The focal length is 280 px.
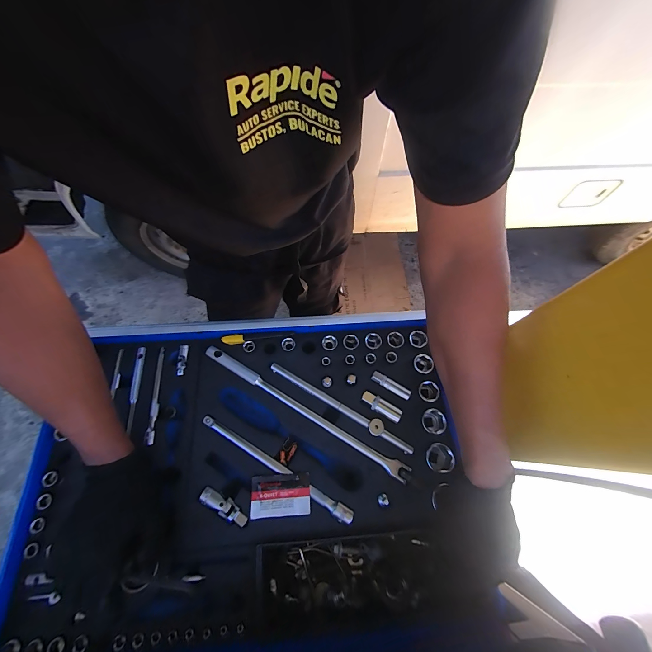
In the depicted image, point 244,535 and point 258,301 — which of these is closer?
point 244,535

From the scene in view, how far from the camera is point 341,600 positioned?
0.354 m

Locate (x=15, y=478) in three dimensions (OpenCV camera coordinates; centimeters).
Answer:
(-136.0, 66.8, 122.0)

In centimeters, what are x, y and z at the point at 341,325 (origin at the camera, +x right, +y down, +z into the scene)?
(2.5, -0.1, 45.8)

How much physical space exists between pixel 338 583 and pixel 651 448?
14.84 inches

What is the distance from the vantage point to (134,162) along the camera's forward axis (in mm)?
235

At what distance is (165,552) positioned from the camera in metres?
0.340

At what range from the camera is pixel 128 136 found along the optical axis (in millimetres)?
215

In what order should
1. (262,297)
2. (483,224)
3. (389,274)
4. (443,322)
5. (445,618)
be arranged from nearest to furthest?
1. (483,224)
2. (443,322)
3. (445,618)
4. (262,297)
5. (389,274)

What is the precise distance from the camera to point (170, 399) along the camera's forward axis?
44.2 centimetres

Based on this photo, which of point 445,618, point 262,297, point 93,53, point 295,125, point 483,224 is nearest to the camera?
point 93,53

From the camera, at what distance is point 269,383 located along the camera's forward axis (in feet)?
1.454

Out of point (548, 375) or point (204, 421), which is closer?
point (548, 375)

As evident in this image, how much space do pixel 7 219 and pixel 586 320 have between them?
1.882 ft

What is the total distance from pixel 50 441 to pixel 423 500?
0.533 meters

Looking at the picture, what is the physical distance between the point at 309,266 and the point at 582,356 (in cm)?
44.5

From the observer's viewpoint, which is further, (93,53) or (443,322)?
(443,322)

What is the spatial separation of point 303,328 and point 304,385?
92 mm

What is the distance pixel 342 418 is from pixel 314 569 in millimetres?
196

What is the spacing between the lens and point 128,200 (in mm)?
267

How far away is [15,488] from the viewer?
120.6cm

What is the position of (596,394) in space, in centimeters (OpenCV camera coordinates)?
(28.7, 7.3, 29.6)

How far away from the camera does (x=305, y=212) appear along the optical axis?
0.435 metres
